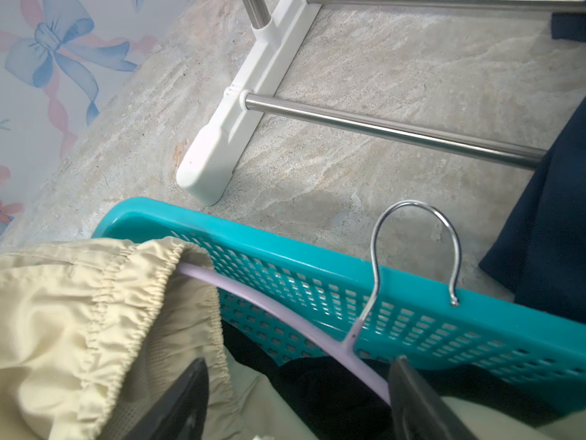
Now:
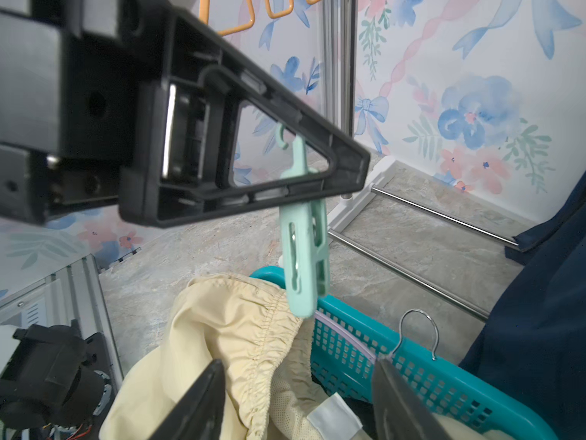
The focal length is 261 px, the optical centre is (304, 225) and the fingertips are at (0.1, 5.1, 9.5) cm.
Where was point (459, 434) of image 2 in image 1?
out of view
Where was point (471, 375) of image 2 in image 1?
[537, 317]
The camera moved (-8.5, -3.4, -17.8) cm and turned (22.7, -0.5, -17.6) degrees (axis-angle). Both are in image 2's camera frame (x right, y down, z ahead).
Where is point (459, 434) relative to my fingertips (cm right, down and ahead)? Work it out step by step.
Same point in image 1: out of view, so can't triangulate
Depth: about 23.5 cm
Right of the camera: about 14.1 cm
Down from the camera: about 17.7 cm
Offset = (right, down, depth) - fingertips = (14.1, 17.7, 23.5) - (0.1, 5.1, 9.5) = (14.0, 12.6, 14.0) cm
Between the fingers? no
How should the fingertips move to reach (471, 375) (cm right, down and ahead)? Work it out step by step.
Same point in image 1: (537, 317)
Lens distortion: small
Corrected for the turn = (537, 317) rotated by (-22.7, 0.5, 17.6) degrees = (553, 566)
Disparity in y = 566 - 375 = 191 px
Pixels from centre = 566 - 225 = 341 px
Depth = (focal length * move down - pixels from centre * move ahead) / disparity = (261 * (-3.4) - 341 * (-17.8)) / 191 = (-887.4 - (-6069.8)) / 191 = 5182.4 / 191 = 27.1 cm
Right of the camera: about 17.5 cm
Down from the camera: about 14.7 cm
Offset = (right, down, depth) - fingertips = (17.5, 14.7, 27.1) - (0.1, 5.1, 9.5) = (17.4, 9.6, 17.6) cm
Between the fingers? no
